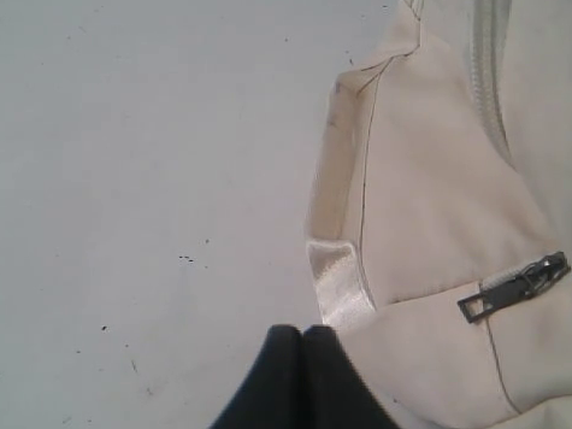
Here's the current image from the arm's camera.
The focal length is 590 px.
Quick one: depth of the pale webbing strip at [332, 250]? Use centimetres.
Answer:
Approx. 27.4 cm.
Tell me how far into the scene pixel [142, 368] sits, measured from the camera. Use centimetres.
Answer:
Approx. 27.6 cm.
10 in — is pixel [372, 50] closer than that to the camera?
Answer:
No.
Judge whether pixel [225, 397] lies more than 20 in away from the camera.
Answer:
No.
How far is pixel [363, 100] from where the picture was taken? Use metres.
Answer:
Approx. 0.349 m.
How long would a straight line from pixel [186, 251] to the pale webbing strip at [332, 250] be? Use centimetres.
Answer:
Approx. 9.6 cm.
